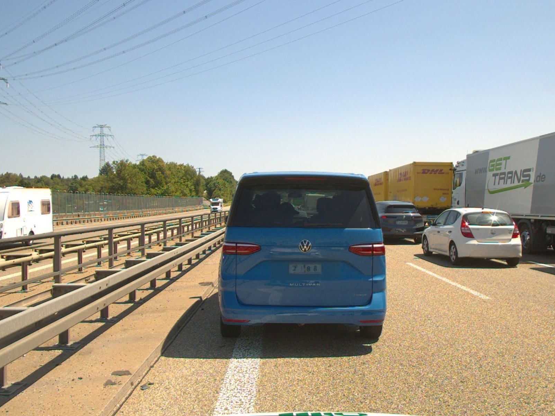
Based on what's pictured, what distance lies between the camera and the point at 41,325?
4.28 metres

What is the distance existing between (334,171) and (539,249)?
14.1m

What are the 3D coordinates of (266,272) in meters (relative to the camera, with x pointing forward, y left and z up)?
(5.81, 0.11, -0.63)

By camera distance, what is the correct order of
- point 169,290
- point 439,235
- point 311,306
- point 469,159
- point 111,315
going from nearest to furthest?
1. point 311,306
2. point 111,315
3. point 169,290
4. point 439,235
5. point 469,159

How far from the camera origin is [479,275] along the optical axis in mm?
12511

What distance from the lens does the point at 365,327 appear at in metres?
5.85

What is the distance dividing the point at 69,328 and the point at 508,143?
18.2 meters

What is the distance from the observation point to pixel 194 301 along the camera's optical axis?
8.48 m

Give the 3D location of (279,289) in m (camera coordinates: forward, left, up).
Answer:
(5.80, -0.02, -0.80)

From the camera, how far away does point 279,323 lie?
5.83m

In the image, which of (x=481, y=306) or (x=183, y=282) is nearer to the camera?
(x=481, y=306)

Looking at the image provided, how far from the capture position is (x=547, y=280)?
38.5 feet

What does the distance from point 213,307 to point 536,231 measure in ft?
43.0

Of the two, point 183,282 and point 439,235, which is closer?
point 183,282

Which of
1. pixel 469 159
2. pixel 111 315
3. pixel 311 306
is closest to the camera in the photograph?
pixel 311 306

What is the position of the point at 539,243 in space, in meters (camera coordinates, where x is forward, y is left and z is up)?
(17.84, -8.46, -1.10)

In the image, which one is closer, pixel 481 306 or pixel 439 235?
pixel 481 306

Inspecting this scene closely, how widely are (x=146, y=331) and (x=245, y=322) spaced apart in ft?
4.97

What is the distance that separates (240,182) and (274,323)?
1.45 metres

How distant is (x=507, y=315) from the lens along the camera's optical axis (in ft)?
26.0

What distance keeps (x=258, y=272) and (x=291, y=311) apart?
52 centimetres

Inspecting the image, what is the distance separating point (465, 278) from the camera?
11.9m

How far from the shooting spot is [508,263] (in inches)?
590
